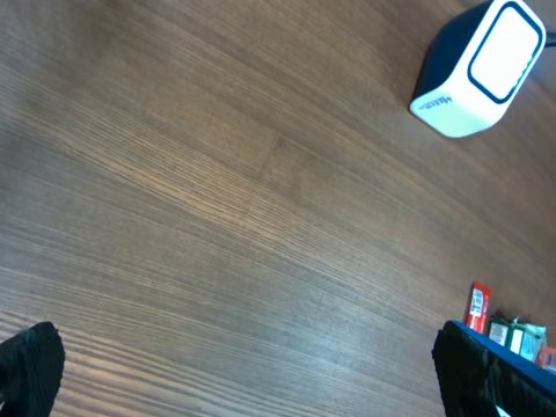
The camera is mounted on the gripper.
(1) Find the depth of the white box-shaped plastic scanner at pixel x=485, y=50. (in meters) Reply in plain English.
Solution: Roughly 0.371 m from the viewpoint.
(2) Test item: indicate whether the white box-shaped plastic scanner at pixel x=485, y=50 is located left or right of the gripper. Reply in plain English.
Solution: Right, that's it.
(3) how about the white box-shaped plastic scanner at pixel x=485, y=50, up or down from the gripper axis in the gripper cam? Reply in plain English.
Solution: Go up.
